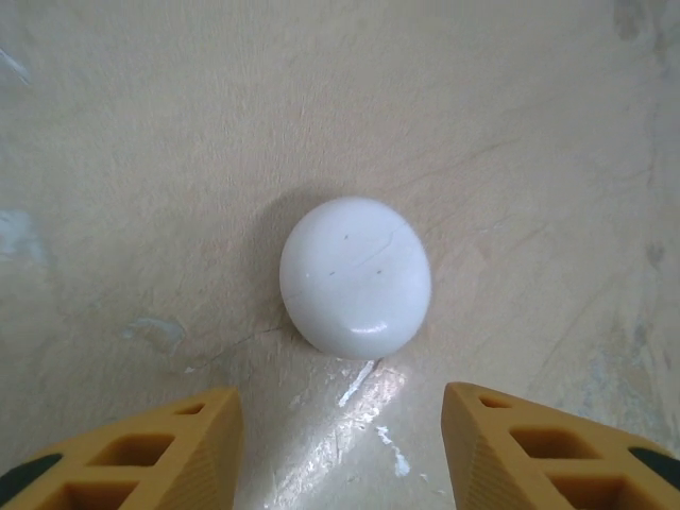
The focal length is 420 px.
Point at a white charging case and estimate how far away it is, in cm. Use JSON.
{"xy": [356, 276], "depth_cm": 11.7}
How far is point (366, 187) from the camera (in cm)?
15.0
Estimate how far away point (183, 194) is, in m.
0.119
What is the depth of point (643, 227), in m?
0.243
